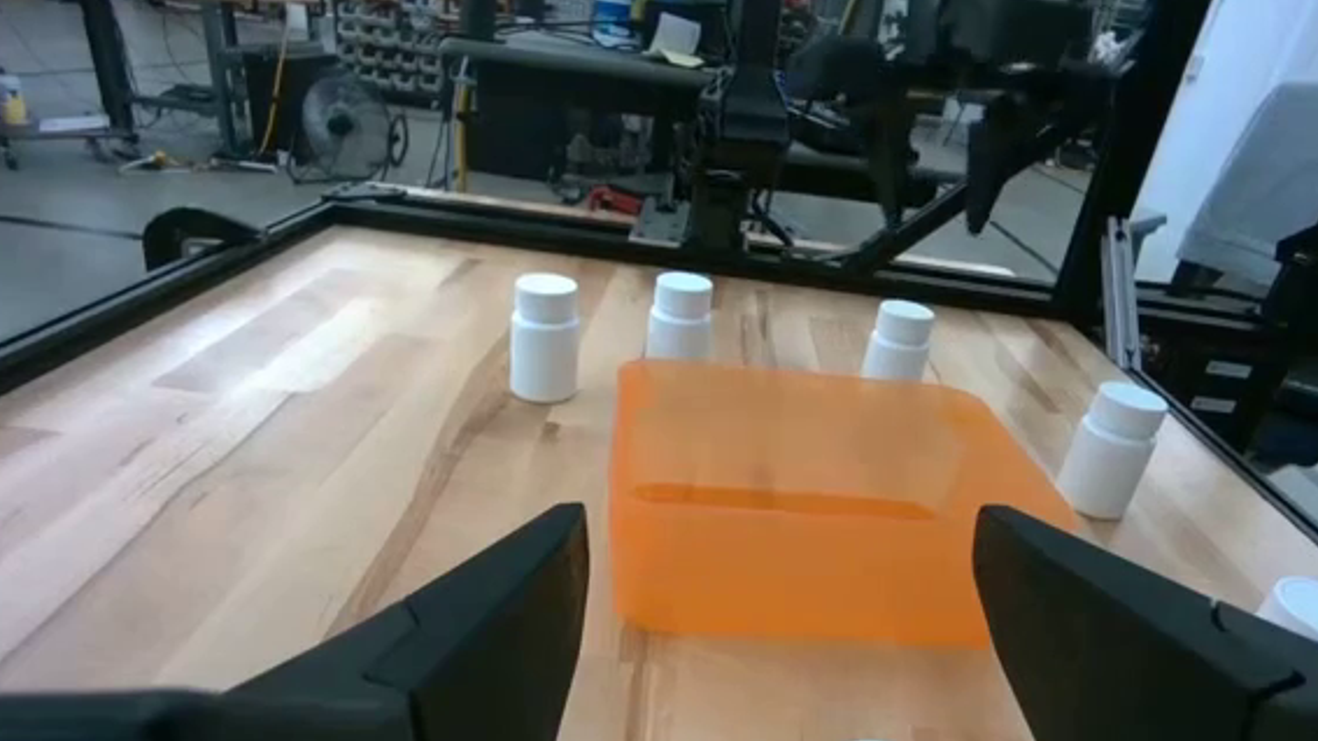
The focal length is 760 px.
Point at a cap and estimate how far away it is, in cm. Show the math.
Position in the image: (541, 290)
Opposite edges: (515, 298), (576, 298)
Apparent size = 576 - 515 = 61 px
True size ~ 3.4 cm
Depth = focal length * true size / apparent size = 760 * 3.4 / 61 = 42.4 cm
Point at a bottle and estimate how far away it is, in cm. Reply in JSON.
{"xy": [1111, 448], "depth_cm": 41.0}
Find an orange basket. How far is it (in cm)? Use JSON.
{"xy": [806, 483], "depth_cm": 40.4}
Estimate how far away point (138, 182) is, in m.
2.927
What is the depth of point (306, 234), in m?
0.656
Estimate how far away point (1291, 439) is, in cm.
102.1
